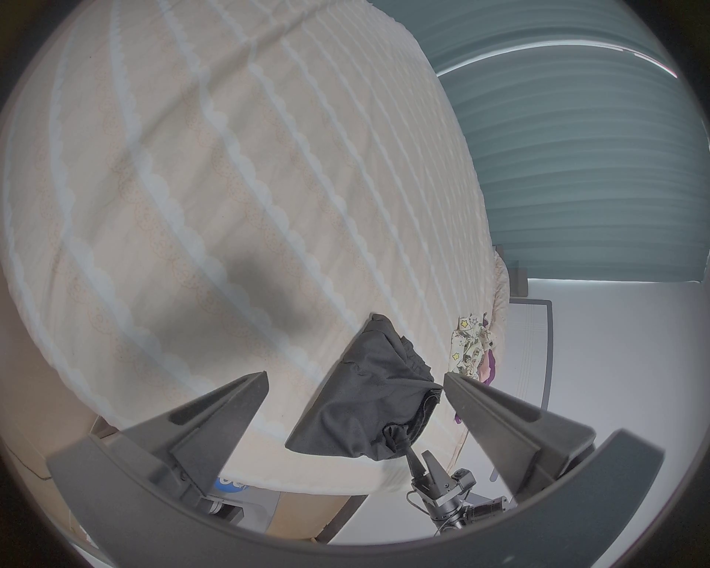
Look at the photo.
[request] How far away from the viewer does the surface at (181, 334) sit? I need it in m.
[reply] 0.110
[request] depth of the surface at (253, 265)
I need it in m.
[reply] 0.152
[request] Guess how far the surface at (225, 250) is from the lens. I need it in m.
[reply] 0.134
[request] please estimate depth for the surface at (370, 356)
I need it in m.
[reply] 0.224
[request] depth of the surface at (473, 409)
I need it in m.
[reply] 0.063
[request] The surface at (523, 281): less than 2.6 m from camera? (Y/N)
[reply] Y
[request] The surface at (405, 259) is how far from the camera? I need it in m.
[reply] 0.320
